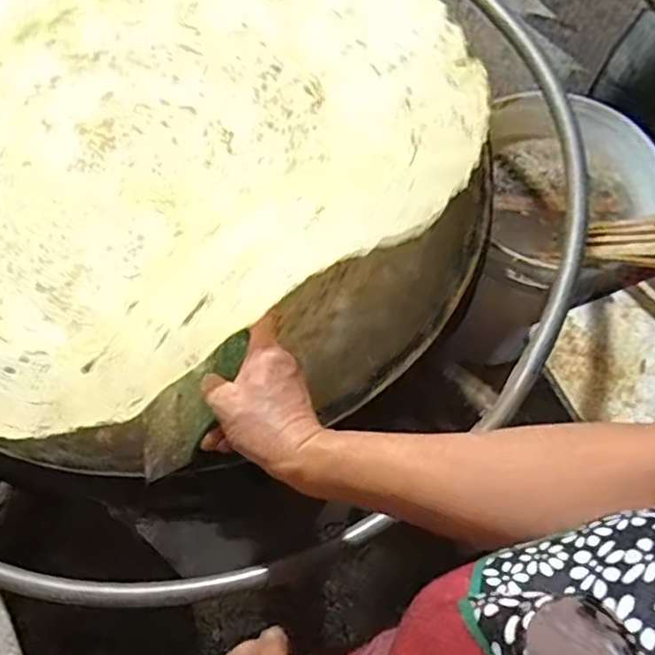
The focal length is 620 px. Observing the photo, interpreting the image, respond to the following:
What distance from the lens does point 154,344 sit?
0.478 metres

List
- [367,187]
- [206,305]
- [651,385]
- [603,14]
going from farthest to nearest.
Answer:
[603,14]
[651,385]
[367,187]
[206,305]

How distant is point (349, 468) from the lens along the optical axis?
0.393 m

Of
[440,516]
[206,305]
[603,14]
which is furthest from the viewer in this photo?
[603,14]

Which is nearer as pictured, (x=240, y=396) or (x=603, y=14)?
(x=240, y=396)

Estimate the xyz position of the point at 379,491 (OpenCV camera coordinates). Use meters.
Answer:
(0.032, 0.104, 0.387)

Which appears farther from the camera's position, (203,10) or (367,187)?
(203,10)

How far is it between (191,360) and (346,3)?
44.2 cm

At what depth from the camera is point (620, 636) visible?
17.7cm

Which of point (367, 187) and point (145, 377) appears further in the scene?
point (367, 187)

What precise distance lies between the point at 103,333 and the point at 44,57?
0.343 m

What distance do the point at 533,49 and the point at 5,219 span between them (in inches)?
22.54

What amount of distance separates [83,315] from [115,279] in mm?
45

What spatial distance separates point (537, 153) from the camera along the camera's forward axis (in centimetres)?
99.2

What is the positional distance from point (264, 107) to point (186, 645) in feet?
3.387

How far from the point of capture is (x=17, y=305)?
0.549 m

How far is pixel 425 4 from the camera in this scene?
67.6 centimetres

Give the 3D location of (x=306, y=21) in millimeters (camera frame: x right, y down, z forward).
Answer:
(-27, -306, 694)

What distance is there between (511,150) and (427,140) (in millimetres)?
463

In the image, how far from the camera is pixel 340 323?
55.6cm

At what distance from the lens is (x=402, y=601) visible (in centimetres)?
126.0

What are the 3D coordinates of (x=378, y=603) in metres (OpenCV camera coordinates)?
(0.105, 0.579, 1.252)

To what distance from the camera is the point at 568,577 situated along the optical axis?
9.27 inches
